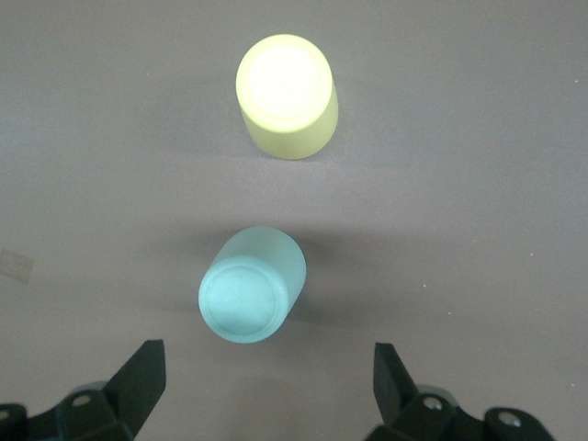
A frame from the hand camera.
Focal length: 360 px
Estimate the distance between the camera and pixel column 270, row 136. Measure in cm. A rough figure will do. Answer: By my estimate, pixel column 270, row 136 is 23 cm from the camera.
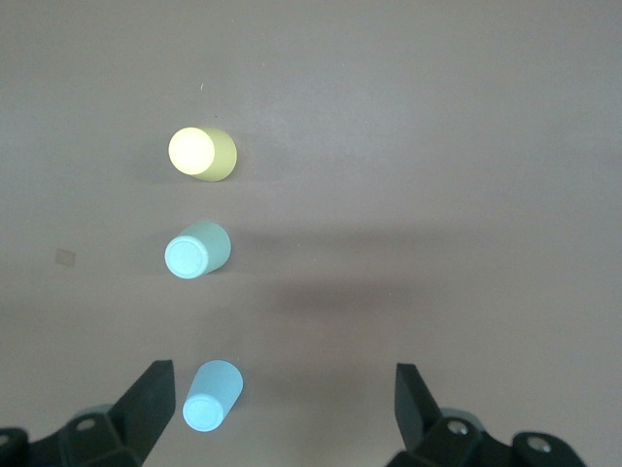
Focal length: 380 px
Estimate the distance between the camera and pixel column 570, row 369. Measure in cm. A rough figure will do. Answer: By my estimate, pixel column 570, row 369 is 58 cm from the camera.
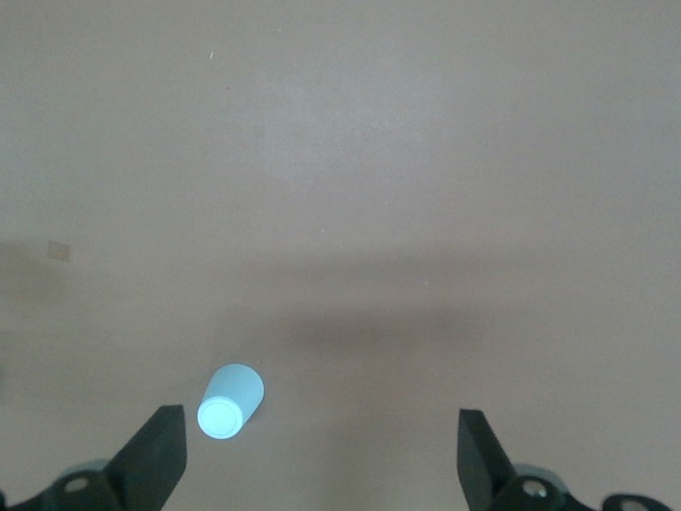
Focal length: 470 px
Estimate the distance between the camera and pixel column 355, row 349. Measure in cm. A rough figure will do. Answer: By my estimate, pixel column 355, row 349 is 64 cm from the camera.
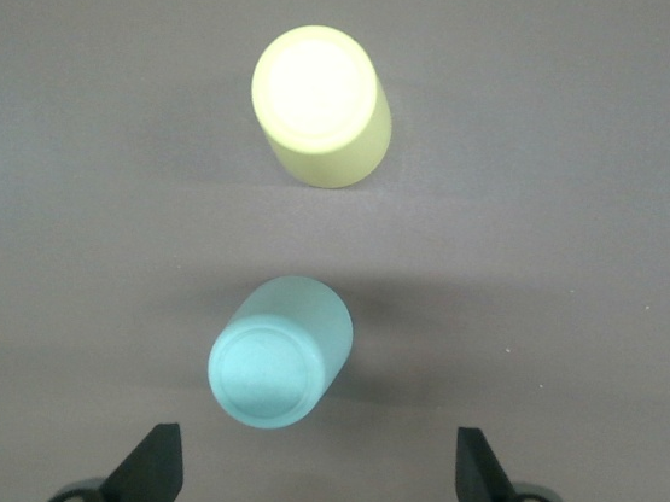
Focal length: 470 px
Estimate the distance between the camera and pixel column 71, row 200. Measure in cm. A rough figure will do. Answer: By my estimate, pixel column 71, row 200 is 31 cm from the camera.
